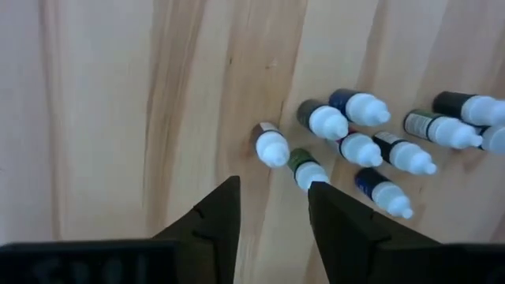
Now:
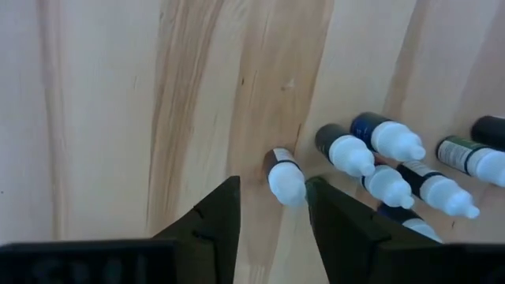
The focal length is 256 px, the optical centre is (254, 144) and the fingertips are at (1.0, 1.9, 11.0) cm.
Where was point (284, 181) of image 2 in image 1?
[270, 146]
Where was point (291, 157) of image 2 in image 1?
[276, 129]
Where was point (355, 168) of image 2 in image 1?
[332, 132]
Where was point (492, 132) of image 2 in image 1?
[449, 104]
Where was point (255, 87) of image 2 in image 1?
[242, 66]
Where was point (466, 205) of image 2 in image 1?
[426, 163]
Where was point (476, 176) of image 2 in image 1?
[436, 141]
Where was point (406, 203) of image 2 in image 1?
[375, 161]
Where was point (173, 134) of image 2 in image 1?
[167, 111]
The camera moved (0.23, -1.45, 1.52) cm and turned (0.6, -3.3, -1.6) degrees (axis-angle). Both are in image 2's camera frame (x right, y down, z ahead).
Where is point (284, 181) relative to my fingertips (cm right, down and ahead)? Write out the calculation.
In image 1: (270, 146)
Lens distortion: small
With the camera's turn undone = (270, 146) rotated by (-0.6, 3.3, 1.6) degrees = (285, 149)
Shift in y = 149 - 181 = -32 px
Pixels from centre = 149 - 144 = 5 px
Depth = (focal length * move down - pixels from centre * move ahead) / shift = (256 * (-1.45) - 5 * 1.52) / (-32) = (-371.2 - 7.6) / (-32) = -378.8 / (-32) = 11.8 cm
Right of the camera = (x - centre x) * depth / focal length = (284 - 254) * 11.8 / 256 = 1.4 cm
Down from the camera = (y - centre y) * depth / focal length = (181 - 144) * 11.8 / 256 = 1.7 cm
Offset = (right, down, depth) - fingertips = (1.4, 1.7, 11.8) - (1.0, 1.9, 11.0) = (0.4, -0.2, 0.8) cm
Between the fingers? maybe
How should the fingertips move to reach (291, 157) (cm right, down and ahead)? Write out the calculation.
In image 1: (276, 129)
Lens distortion: small
With the camera's turn undone = (276, 129) rotated by (-0.6, 3.3, 1.6) degrees = (291, 132)
Shift in y = 132 - 157 = -25 px
Pixels from centre = 132 - 144 = -12 px
Depth = (focal length * move down - pixels from centre * move ahead) / shift = (256 * (-1.45) - (-12) * 1.52) / (-25) = (-371.2 - (-18.24)) / (-25) = -352.96 / (-25) = 14.1 cm
Right of the camera = (x - centre x) * depth / focal length = (291 - 254) * 14.1 / 256 = 2.0 cm
Down from the camera = (y - centre y) * depth / focal length = (157 - 144) * 14.1 / 256 = 0.7 cm
Offset = (right, down, depth) - fingertips = (2.0, 0.7, 14.1) - (1.0, 1.9, 11.0) = (1.0, -1.2, 3.1) cm
Between the fingers? no
